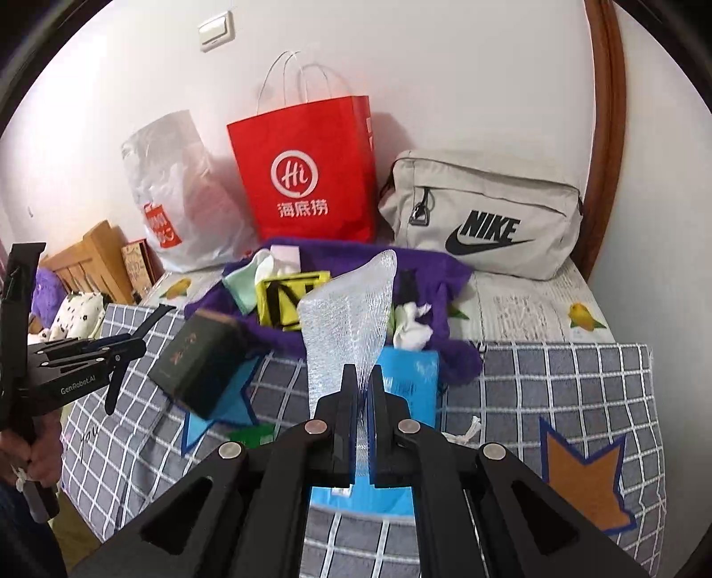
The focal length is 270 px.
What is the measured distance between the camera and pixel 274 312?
35.3cm

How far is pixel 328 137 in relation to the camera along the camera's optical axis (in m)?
0.36

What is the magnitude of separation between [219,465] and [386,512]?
0.15 m

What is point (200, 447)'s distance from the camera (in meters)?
0.24

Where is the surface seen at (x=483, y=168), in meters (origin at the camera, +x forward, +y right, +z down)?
(0.357, 0.189, -0.208)

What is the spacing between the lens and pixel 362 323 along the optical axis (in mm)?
132

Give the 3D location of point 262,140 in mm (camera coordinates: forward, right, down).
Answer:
(375, -165, -269)

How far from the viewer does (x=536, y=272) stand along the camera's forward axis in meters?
0.39

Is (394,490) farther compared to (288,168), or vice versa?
(288,168)

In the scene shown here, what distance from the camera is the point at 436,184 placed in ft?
1.26

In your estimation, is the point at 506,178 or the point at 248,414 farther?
the point at 506,178

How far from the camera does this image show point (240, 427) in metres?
0.26

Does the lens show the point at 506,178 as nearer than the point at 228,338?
No

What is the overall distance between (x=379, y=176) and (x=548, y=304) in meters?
0.39

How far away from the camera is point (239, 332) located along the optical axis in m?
0.32

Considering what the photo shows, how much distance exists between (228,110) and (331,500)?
2.248 ft

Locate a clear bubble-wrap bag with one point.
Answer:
(351, 311)

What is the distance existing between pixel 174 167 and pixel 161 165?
2.7 centimetres
